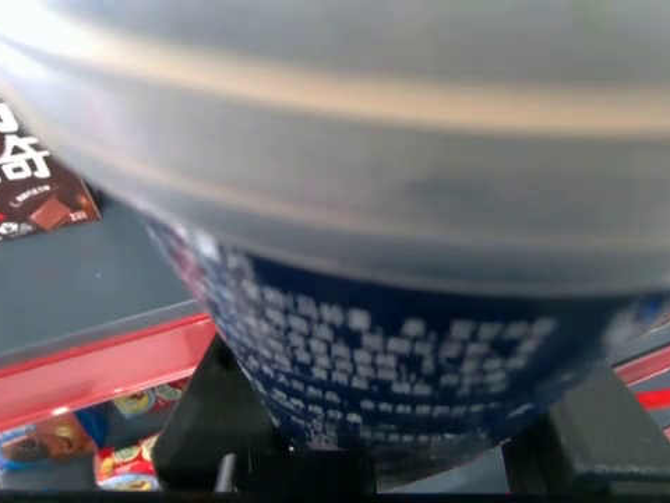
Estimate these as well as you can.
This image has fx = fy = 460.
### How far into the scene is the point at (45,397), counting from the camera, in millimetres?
281mm.

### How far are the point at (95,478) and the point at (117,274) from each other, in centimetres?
35.9cm.

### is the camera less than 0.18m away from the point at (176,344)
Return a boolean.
False

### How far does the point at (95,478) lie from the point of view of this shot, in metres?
0.541m.

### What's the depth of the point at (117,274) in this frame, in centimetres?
32.2cm.

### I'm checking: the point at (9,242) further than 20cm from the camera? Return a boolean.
True

